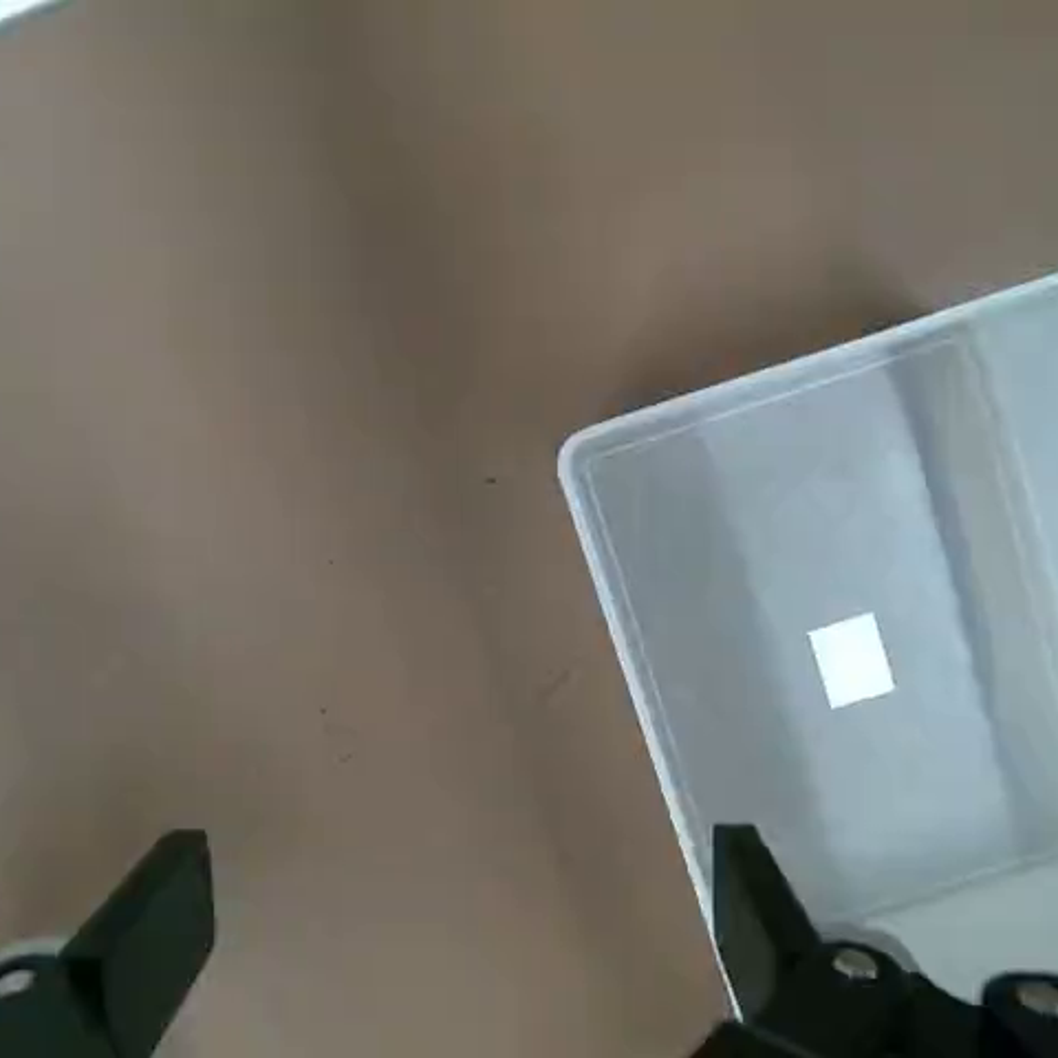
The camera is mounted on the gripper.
At what distance from the camera does the small white label near <849, 651> appear? Roughly 18 in from the viewpoint.
Does the small white label near <849, 651> measure less than 0.9 in from side to side? Answer yes or no. No
